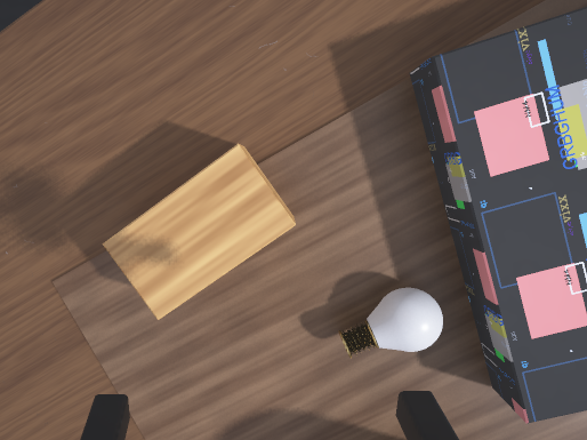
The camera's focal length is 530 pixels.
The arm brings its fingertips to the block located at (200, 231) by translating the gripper 0.8in left, 0.5in up and 3.7in forward.
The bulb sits 4.4in from the gripper's fingertips.
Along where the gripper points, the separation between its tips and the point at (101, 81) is 6.1in.
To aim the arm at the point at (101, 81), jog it 2.7in left and 2.6in up.
